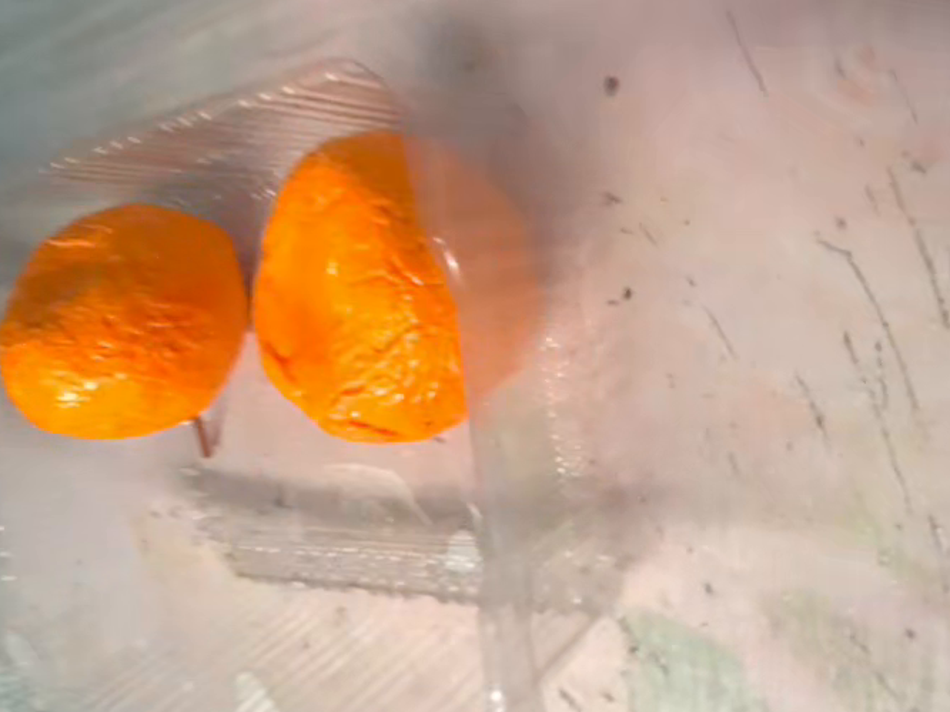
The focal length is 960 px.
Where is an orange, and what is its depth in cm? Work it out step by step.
Pixel: (121, 320)
Opposite edges: (92, 214), (151, 434)
Size in pixels = sqrt((151 - 92)^2 + (434 - 214)^2) = 228 px
Actual size ≈ 5.1 cm
Depth = focal length * actual size / size in pixels = 960 * 5.1 / 228 = 21.5 cm
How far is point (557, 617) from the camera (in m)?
0.214
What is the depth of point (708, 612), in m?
0.192
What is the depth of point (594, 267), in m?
0.197
